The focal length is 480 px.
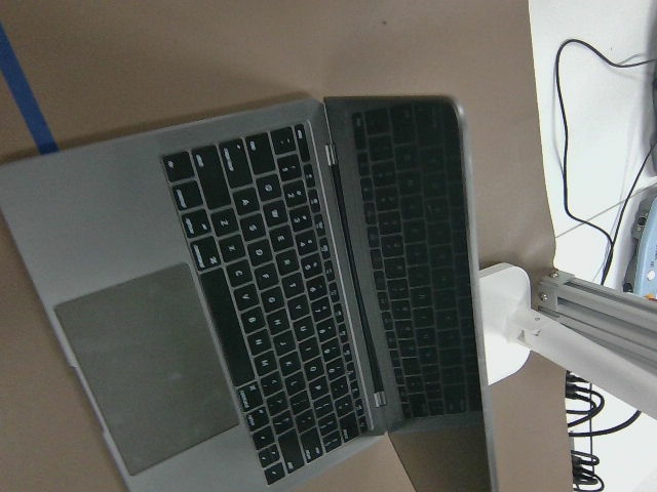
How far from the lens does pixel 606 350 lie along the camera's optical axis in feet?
1.26

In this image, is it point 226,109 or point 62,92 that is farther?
point 226,109

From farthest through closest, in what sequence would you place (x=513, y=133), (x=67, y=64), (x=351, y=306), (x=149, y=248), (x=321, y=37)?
(x=513, y=133) → (x=351, y=306) → (x=321, y=37) → (x=149, y=248) → (x=67, y=64)

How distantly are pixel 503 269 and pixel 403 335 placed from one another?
0.473 feet

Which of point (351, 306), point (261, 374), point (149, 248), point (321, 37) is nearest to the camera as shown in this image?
point (149, 248)

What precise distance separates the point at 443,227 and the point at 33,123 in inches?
9.66

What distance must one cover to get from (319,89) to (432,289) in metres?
0.16

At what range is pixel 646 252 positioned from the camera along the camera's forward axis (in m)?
0.69

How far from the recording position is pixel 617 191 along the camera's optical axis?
26.28 inches

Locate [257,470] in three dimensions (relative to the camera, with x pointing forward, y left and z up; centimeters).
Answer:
(38.7, 5.8, -18.2)

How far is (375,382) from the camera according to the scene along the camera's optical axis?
42.3 cm

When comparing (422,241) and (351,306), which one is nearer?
(422,241)

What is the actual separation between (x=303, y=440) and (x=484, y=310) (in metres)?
0.20

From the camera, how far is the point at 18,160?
27.0 cm

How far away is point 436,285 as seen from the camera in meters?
0.32

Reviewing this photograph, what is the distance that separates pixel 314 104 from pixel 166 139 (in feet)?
0.35

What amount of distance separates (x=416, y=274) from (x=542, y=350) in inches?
6.95

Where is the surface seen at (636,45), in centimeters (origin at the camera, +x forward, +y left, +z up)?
(61.8, -40.3, 26.5)

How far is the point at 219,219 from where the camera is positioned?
1.071 feet

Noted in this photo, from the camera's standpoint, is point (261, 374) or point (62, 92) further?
point (261, 374)

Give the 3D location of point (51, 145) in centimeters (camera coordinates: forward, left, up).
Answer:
(27.7, 16.1, 6.0)

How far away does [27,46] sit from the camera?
0.855 ft

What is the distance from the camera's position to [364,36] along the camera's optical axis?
34.7 cm
